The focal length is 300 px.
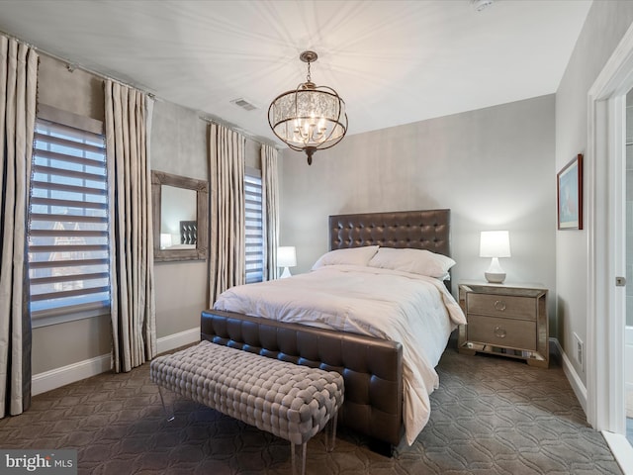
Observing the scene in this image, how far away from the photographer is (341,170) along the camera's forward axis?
450cm

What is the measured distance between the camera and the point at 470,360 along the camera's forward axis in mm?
3014

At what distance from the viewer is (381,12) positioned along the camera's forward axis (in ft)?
6.57

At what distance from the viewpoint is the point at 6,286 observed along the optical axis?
2117mm

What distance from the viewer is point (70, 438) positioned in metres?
1.86

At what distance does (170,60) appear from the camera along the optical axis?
2.57 m

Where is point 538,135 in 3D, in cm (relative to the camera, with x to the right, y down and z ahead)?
(242, -111, 325)

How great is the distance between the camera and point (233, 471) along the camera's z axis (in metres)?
1.58

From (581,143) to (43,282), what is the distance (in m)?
4.30

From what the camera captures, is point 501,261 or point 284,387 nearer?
point 284,387

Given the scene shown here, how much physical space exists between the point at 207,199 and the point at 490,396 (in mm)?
3475

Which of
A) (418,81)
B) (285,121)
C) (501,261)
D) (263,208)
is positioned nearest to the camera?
(285,121)

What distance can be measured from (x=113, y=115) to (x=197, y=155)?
0.97 meters

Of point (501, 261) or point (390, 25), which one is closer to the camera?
point (390, 25)

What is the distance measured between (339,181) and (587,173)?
2.93 metres

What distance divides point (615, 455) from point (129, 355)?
3.63m

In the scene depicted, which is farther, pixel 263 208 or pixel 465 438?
pixel 263 208

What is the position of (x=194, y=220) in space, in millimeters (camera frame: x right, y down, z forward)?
(-1457, -207, 3566)

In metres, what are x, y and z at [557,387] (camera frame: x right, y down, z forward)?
(1.96, 1.22, 2.43)

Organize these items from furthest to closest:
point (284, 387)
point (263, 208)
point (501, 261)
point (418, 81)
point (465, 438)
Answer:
point (263, 208)
point (501, 261)
point (418, 81)
point (465, 438)
point (284, 387)

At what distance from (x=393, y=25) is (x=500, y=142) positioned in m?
2.09

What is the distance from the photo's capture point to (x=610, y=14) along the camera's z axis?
1.67 m

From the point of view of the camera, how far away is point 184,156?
3496mm
